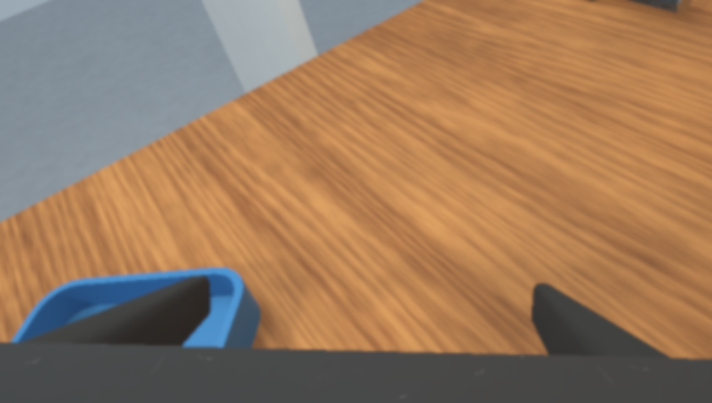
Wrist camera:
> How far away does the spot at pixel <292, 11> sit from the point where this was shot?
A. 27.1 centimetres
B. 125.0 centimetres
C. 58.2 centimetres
B
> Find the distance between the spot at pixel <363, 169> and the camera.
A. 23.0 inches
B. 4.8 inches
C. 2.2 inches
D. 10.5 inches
D
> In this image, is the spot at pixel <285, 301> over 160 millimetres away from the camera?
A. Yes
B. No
A
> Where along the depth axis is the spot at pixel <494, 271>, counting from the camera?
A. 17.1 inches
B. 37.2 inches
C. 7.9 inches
C
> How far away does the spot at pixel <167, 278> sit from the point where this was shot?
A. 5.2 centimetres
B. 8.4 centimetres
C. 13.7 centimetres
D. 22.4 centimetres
D
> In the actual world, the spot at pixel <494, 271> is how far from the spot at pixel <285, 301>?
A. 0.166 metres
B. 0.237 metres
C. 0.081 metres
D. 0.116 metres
C
